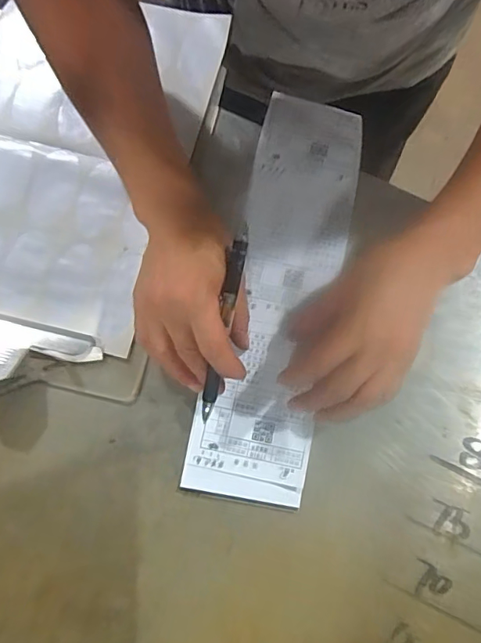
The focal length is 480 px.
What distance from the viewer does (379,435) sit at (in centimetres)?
37.9

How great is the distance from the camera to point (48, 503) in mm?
395

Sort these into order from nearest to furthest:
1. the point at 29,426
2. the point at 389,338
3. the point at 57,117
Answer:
the point at 389,338, the point at 29,426, the point at 57,117

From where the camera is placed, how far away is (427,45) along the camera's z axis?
52.7cm

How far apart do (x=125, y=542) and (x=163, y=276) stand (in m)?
0.21

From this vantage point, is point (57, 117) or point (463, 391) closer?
point (463, 391)

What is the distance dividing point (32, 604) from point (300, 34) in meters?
0.57

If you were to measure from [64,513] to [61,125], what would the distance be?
0.33 metres

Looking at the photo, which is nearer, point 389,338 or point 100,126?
point 389,338

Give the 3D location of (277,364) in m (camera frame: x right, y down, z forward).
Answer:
(0.031, 0.035, 0.391)

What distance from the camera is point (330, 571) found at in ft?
1.20

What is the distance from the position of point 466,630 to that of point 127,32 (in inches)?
19.96

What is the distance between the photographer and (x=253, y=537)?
37.3 cm

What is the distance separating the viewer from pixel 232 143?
43.7cm

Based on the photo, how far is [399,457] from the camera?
374mm

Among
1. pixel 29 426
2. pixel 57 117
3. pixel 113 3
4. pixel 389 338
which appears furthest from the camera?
pixel 57 117

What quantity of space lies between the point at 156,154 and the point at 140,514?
0.903 feet

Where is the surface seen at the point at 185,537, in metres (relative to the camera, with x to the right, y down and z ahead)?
(-0.041, 0.166, 0.375)

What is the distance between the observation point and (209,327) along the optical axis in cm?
33.7

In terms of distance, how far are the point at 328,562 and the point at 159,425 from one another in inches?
6.64

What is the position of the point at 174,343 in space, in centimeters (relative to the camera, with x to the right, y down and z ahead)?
(-4.7, 1.6, 36.0)

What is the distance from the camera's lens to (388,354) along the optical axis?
1.069 ft

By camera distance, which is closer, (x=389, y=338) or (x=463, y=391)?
(x=389, y=338)
